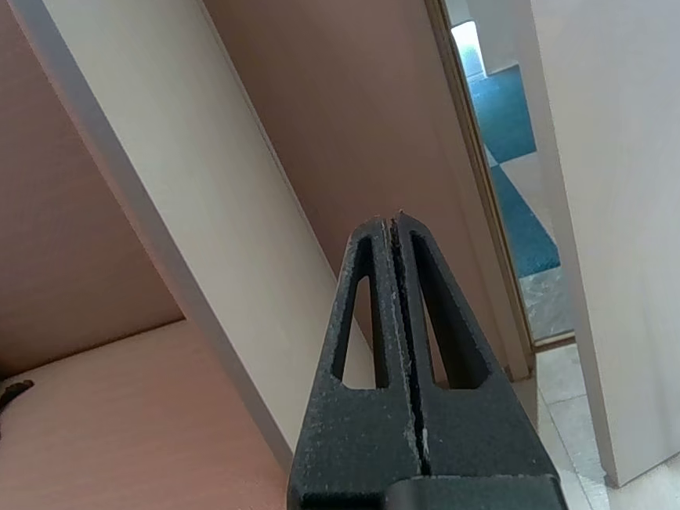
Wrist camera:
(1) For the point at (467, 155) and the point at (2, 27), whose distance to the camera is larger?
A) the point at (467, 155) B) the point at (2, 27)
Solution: A) the point at (467, 155)
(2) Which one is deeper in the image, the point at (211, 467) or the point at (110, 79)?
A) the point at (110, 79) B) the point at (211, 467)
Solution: B) the point at (211, 467)
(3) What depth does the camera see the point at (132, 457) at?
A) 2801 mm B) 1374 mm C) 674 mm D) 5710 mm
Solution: C) 674 mm
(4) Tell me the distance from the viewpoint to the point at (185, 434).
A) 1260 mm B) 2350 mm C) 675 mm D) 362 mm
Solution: C) 675 mm
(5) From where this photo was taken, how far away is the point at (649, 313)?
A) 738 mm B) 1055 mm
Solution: A) 738 mm
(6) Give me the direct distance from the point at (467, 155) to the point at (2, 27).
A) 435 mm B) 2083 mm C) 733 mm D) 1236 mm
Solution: C) 733 mm
